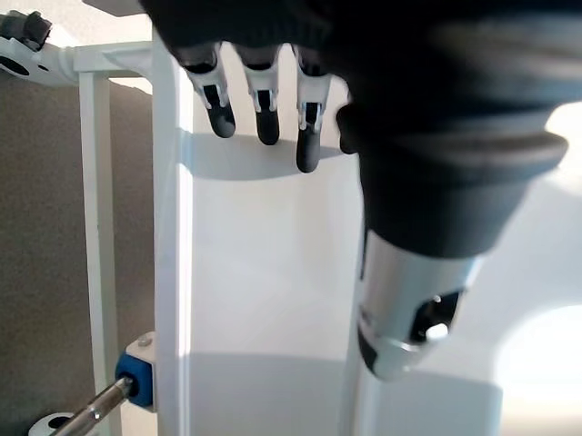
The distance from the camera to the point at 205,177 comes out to 177mm.
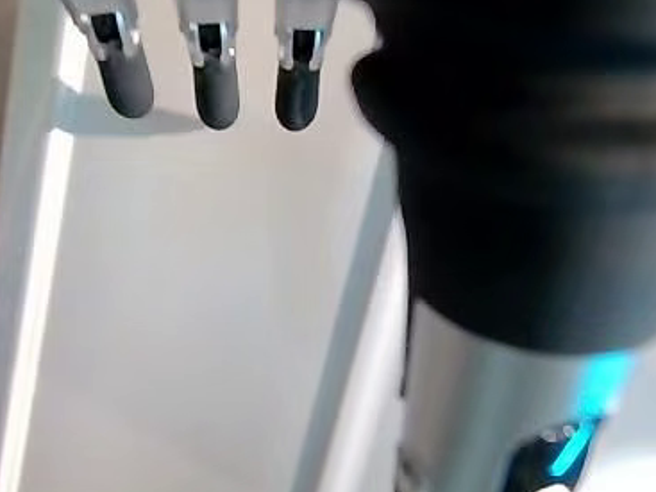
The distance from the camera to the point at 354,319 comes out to 172mm.
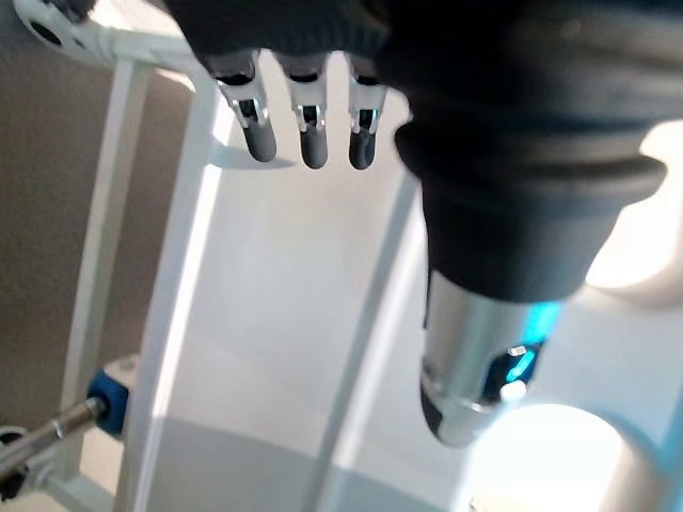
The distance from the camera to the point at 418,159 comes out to 61mm.
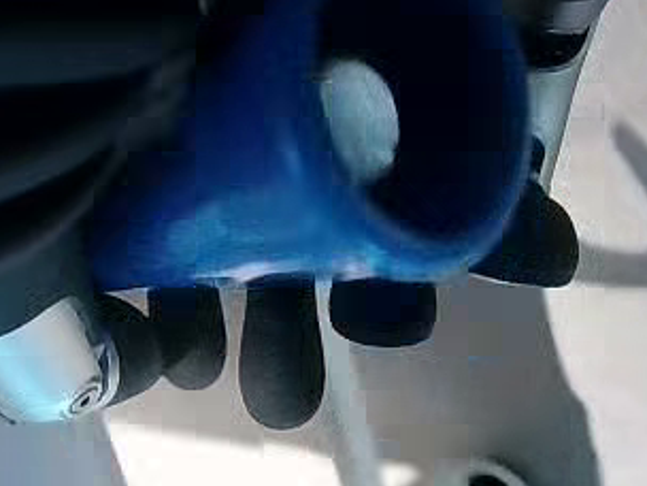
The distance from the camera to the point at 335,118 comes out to 75mm.
